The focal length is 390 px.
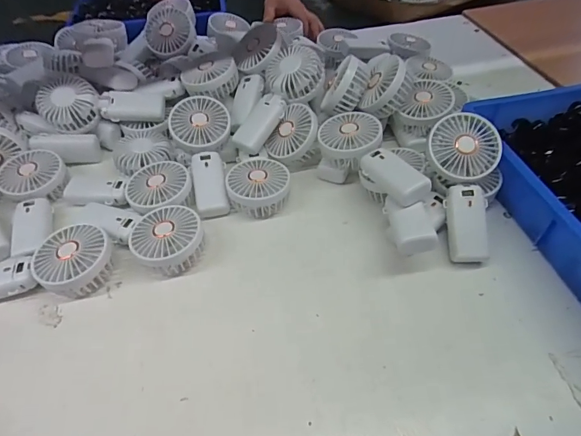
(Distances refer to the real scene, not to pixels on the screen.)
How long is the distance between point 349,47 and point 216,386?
624mm

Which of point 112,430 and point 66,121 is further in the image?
point 66,121

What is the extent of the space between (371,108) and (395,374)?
36.4 centimetres

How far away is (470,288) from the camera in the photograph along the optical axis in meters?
0.46

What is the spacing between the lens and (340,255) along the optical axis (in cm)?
50.0

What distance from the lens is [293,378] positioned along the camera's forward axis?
1.310 feet

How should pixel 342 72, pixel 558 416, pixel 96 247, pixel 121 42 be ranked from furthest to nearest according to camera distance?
pixel 121 42 → pixel 342 72 → pixel 96 247 → pixel 558 416

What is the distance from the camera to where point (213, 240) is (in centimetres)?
51.1

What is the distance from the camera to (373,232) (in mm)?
511

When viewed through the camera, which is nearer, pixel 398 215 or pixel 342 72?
pixel 398 215

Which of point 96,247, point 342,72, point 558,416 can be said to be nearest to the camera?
point 558,416

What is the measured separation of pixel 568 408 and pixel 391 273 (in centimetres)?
20.8

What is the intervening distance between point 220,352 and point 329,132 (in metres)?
0.33

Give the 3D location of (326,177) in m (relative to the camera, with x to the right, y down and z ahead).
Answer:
(0.054, -0.060, 0.588)

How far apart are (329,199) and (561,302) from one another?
313mm

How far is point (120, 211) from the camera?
52.2 centimetres

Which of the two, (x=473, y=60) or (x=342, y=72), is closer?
(x=342, y=72)

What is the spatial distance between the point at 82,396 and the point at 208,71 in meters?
0.47

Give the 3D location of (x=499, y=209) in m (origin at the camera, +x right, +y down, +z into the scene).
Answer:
(0.291, -0.012, 0.548)

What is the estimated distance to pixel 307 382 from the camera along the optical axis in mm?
396

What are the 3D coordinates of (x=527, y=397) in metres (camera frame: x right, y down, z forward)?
(0.231, 0.174, 0.383)

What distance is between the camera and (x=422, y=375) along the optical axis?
1.305 feet

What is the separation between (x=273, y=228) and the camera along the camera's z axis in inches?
20.71
